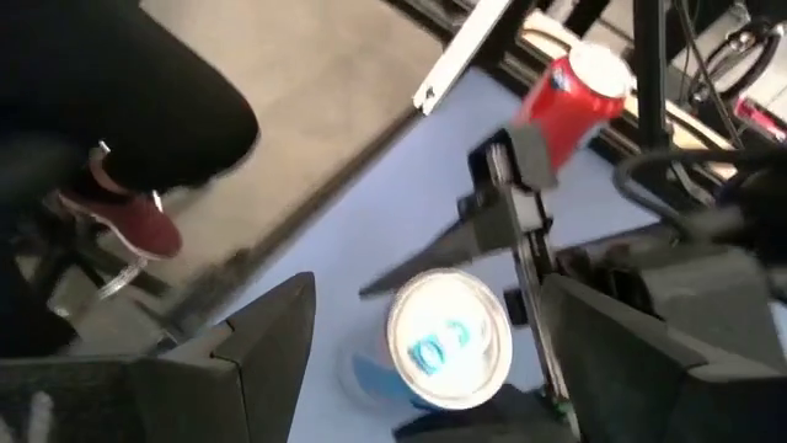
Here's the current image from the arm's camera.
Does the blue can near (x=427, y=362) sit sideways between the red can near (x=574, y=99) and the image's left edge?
yes

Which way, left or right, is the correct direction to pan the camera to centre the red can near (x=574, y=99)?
right

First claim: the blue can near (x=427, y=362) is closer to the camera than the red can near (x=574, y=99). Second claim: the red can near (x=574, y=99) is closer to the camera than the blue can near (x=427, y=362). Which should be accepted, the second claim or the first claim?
the first claim

